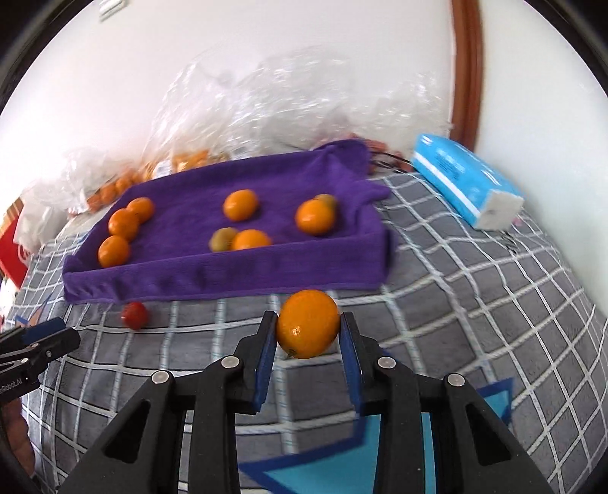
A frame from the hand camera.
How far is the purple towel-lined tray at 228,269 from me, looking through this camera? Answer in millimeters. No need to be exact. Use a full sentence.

Along the camera's viewing axis, the purple towel-lined tray at 228,269 is 161 millimetres out.

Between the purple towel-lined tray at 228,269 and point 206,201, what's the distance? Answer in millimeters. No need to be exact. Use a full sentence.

In the real scene, the purple towel-lined tray at 228,269 and point 206,201 are separated by 167 millimetres, point to point.

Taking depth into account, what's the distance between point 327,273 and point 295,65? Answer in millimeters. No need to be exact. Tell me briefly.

The 3D distance between point 327,273 and point 295,65 comes to 250 millimetres.

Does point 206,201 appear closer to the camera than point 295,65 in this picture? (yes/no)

No.

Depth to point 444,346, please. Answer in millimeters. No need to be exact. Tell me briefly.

The image puts point 444,346 at a depth of 128 millimetres.

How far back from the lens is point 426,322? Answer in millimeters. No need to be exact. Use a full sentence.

By my estimate, point 426,322 is 143 millimetres from the camera.

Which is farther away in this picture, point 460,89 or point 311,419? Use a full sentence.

Of point 460,89 and point 311,419, the one farther from the camera is point 460,89.

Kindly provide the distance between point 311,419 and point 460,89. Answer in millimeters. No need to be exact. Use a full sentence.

The direct distance between point 311,419 and point 460,89 works out to 641 millimetres.

